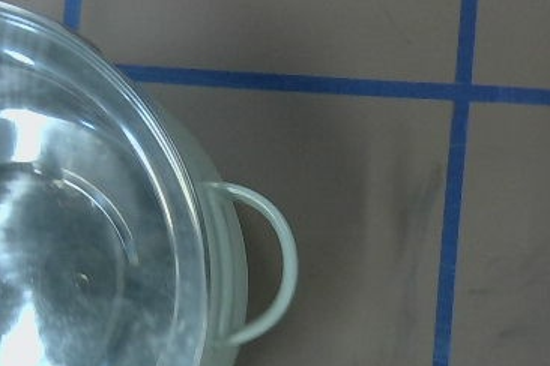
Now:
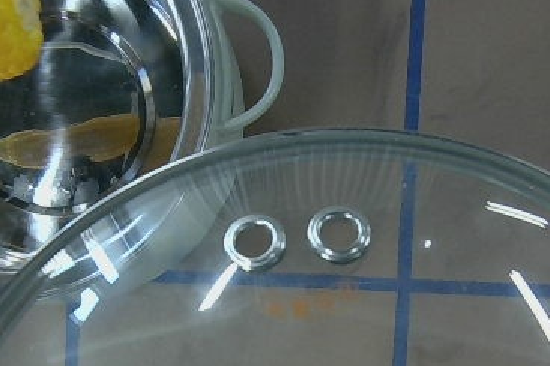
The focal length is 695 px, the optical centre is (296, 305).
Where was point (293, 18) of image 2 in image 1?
[310, 171]
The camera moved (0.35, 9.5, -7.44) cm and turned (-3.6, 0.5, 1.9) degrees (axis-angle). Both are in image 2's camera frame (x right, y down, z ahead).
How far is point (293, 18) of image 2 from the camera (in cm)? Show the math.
Match in image 1: (310, 171)
Lens distortion: small
With the camera's turn undone = (310, 171) rotated by (3.6, -0.5, -1.9) degrees = (299, 125)
Parallax in y = 125 − 18 = 107 px
Pixels from centre = 125 − 305 = -180 px
Depth = (focal length × move down − pixels from centre × move ahead) ÷ parallax = (695 × 9.5 − (-180) × (-7.44)) ÷ 107 = (6602.5 − 1339.2) ÷ 107 = 5263.3 ÷ 107 = 49.2 cm
